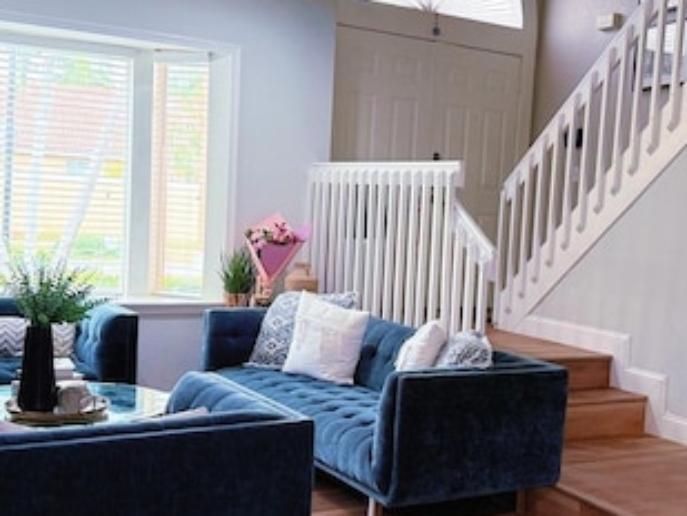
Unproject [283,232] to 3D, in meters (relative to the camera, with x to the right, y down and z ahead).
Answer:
(-0.35, -0.15, 5.90)

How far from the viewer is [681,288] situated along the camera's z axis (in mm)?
4844

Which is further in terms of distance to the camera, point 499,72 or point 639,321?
point 499,72

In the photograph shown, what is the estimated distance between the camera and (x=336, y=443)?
3.99 m

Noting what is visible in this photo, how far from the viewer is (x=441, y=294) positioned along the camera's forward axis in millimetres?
4901

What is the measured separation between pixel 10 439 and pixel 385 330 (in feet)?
8.57

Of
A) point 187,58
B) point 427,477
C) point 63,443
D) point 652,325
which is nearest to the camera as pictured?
point 63,443

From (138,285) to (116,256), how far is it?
0.72ft

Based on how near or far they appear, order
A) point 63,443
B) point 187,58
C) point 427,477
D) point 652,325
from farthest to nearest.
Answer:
point 187,58
point 652,325
point 427,477
point 63,443

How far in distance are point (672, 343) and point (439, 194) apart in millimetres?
1448

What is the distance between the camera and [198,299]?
613cm

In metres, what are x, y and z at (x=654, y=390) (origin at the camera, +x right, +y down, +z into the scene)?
(1.66, 0.71, 4.97)

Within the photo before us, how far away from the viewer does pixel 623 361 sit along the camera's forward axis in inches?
203

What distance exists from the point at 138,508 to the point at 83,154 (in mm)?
3786

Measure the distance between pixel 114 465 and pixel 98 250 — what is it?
3.69 m

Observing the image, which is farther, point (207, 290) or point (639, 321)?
point (207, 290)

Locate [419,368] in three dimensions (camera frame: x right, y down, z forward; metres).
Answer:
(0.32, 0.46, 3.98)

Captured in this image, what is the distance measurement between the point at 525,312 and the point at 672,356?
1196 mm

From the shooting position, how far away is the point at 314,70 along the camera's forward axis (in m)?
6.20

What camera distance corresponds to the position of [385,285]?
17.7 feet

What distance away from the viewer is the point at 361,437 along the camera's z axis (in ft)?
12.7

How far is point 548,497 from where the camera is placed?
412cm

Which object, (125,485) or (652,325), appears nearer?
(125,485)
